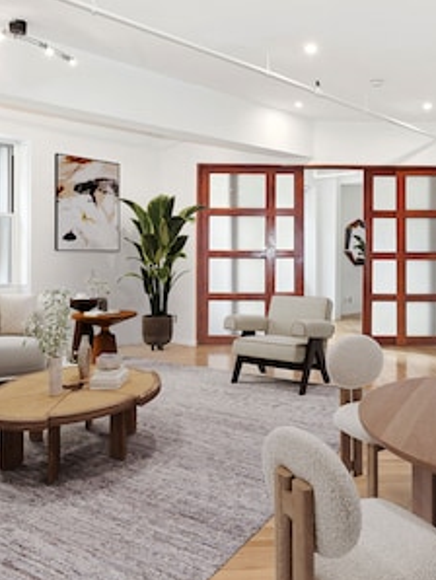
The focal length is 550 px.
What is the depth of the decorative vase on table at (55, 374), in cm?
345.1
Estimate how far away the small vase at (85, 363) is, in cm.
376.8
